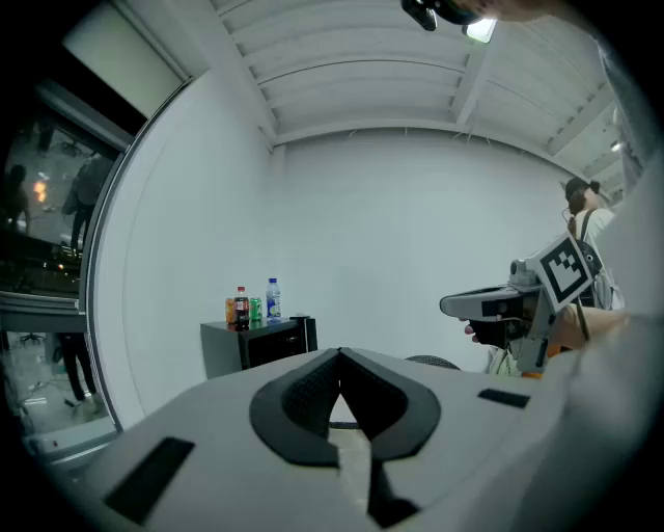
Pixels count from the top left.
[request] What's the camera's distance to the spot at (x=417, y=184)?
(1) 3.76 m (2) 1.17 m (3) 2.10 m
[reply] (2)
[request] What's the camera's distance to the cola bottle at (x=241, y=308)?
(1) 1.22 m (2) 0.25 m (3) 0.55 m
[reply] (3)
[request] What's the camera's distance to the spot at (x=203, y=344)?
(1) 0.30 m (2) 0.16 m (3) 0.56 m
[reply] (3)
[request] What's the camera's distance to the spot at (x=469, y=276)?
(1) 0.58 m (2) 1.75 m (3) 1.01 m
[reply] (3)
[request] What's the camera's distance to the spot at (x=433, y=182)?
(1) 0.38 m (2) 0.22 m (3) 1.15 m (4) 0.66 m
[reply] (3)
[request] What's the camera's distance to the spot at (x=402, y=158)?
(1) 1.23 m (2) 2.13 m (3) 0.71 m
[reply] (1)
